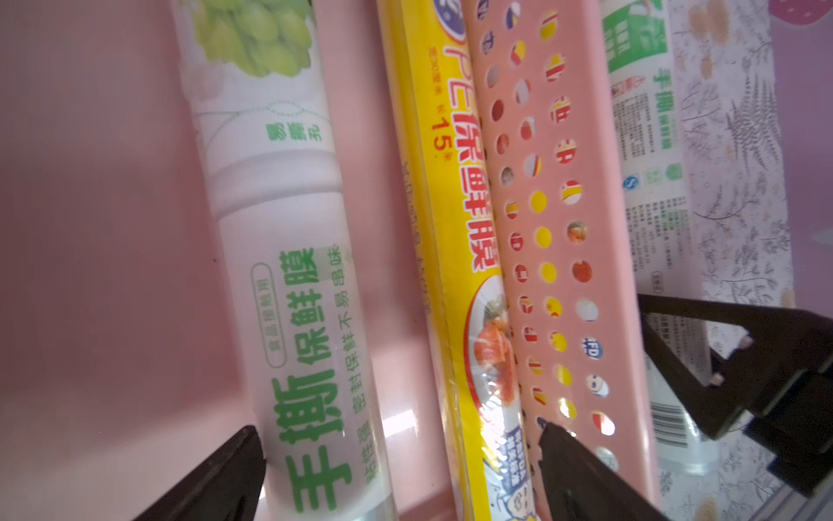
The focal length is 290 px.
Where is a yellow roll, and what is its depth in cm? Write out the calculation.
Position in the image: (451, 181)
Edges: (420, 266), (498, 254)
Apparent size = sqrt((498 - 420)^2 + (266 - 254)^2) = 79 px
Real size: about 3.7 cm
Distance = focal length * real size / apparent size = 290 * 3.7 / 79 = 13.6 cm
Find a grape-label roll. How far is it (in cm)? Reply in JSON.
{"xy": [280, 225], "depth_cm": 8.5}
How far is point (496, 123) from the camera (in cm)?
13.6
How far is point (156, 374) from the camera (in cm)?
11.9
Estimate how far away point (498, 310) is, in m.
0.135
